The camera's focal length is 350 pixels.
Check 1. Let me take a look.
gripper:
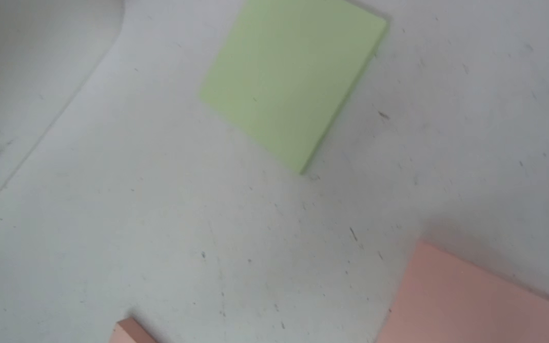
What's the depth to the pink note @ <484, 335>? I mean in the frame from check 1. approximately 12.2 cm
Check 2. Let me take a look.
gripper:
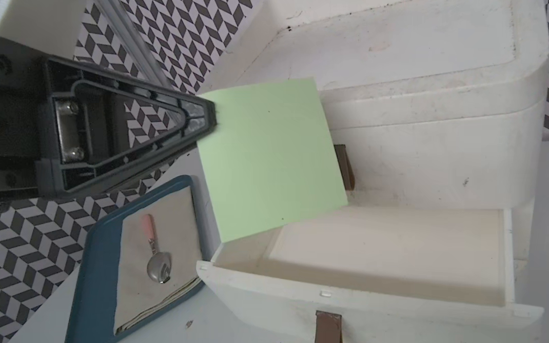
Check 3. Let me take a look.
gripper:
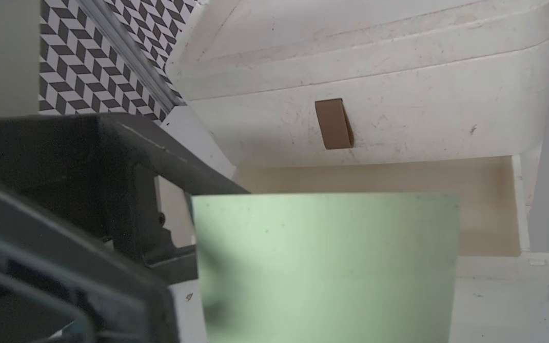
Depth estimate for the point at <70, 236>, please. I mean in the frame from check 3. approximately 7.4 cm
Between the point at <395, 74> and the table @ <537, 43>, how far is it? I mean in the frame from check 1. approximately 5.3 cm
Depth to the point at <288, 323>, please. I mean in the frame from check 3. approximately 7.2 cm
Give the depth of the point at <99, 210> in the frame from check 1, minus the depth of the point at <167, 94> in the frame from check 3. -62.3 cm
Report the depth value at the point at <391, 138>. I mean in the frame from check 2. approximately 21.9 cm
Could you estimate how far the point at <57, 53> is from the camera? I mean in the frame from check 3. approximately 68.0 cm
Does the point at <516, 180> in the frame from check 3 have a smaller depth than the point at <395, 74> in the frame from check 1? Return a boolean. false
